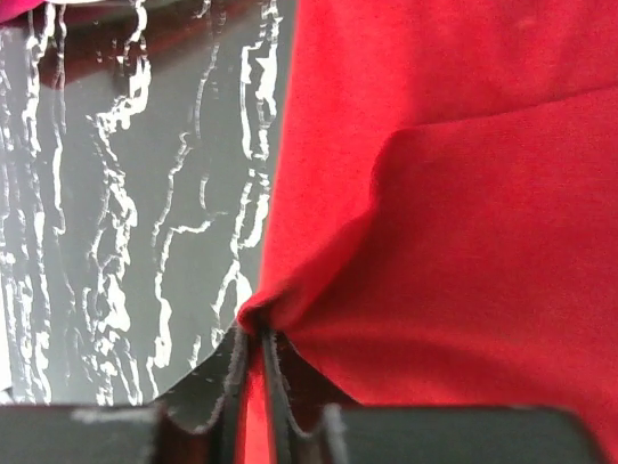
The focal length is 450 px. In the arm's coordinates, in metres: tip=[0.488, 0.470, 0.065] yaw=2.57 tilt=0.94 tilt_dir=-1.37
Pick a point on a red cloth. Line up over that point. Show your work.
Red cloth: pixel (441, 262)
Going straight down, the gripper lands at: (320, 302)
Offset right in the image ≈ 0.047 m
Offset up in the image ≈ 0.024 m
Image right, in the arm's axes = (cos(yaw), sin(yaw)) = (cos(2.57), sin(2.57)) = (-0.841, 0.541)
Image up, in the arm's axes = (-sin(yaw), cos(yaw)) = (-0.541, -0.841)
Move = offset right × image right + offset up × image up = 0.047 × (-0.841, 0.541) + 0.024 × (-0.541, -0.841) = (-0.053, 0.005) m
Goal = tip + move = (0.488, 0.470) + (-0.053, 0.005) = (0.435, 0.475) m
Distance to move = √((-0.053)² + 0.005²) = 0.053 m
Lined up before the move (within 0.02 m)? 0.053 ≥ 0.02, so no
